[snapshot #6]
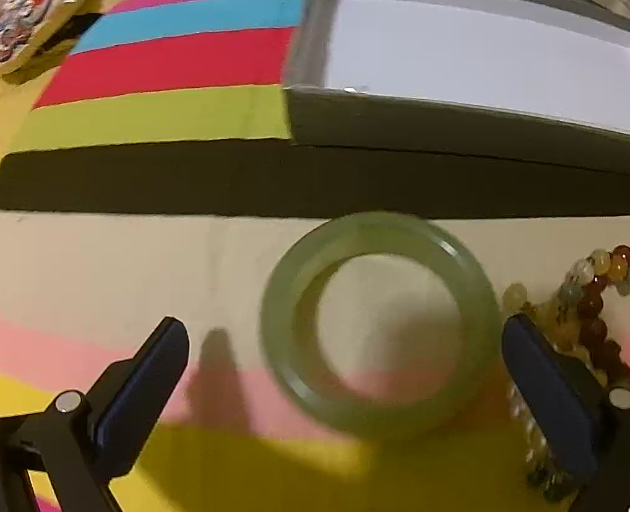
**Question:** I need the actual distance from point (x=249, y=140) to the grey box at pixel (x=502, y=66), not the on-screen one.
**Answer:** 167 millimeters.

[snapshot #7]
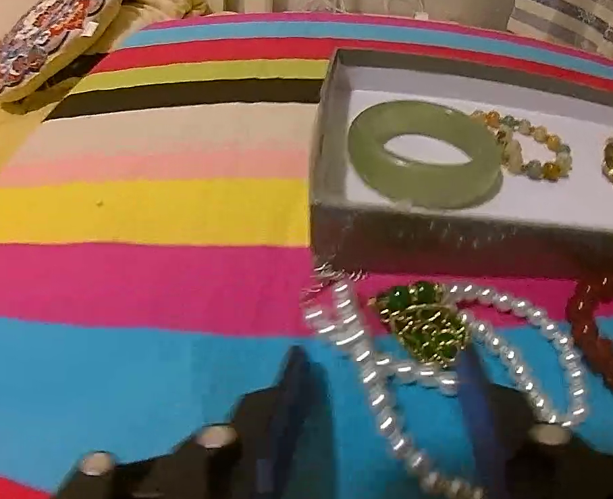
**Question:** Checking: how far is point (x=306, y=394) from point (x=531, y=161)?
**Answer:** 175 millimeters.

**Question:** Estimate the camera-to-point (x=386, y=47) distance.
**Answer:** 360 millimeters.

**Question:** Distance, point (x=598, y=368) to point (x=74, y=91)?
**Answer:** 413 millimeters.

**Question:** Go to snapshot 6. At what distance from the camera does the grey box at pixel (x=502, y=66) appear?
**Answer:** 201 millimeters.

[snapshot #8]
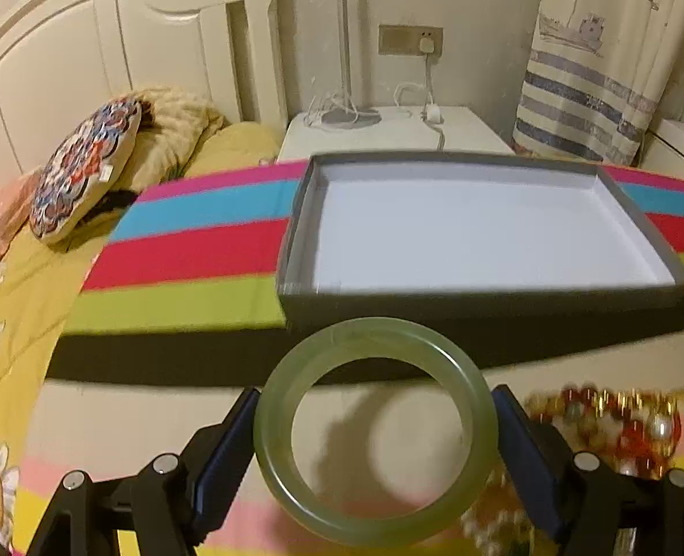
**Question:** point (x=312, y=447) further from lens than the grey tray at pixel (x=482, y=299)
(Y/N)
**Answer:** N.

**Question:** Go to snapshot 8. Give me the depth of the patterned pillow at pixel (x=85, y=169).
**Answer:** 544 millimeters.

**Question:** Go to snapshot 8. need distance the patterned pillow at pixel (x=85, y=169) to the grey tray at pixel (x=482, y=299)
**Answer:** 728 millimeters.

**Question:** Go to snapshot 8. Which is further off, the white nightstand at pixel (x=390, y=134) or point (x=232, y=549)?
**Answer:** The white nightstand at pixel (x=390, y=134).

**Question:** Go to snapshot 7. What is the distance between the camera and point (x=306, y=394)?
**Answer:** 122 millimeters.

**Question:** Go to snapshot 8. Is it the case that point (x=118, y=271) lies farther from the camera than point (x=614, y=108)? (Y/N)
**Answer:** N.

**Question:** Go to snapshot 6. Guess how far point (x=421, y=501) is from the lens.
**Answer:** 103 millimeters.

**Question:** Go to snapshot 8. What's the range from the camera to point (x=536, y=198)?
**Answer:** 291 millimeters.

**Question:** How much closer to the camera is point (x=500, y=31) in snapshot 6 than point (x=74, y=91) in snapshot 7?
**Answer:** 90 millimeters.

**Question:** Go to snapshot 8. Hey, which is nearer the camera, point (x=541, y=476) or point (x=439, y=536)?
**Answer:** Point (x=541, y=476).

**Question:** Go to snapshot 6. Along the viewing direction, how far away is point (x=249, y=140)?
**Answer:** 178 millimeters.

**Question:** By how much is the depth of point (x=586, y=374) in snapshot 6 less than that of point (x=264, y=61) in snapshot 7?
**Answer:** 259 millimeters.

